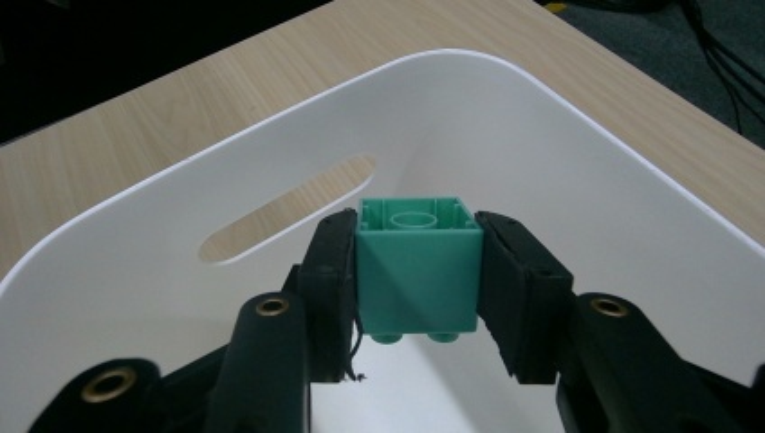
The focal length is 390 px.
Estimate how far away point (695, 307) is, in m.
0.124
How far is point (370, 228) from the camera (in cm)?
11.0
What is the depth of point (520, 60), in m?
0.354
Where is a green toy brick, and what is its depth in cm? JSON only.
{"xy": [415, 267], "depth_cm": 9.2}
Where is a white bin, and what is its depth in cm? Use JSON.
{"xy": [578, 163], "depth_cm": 13.4}
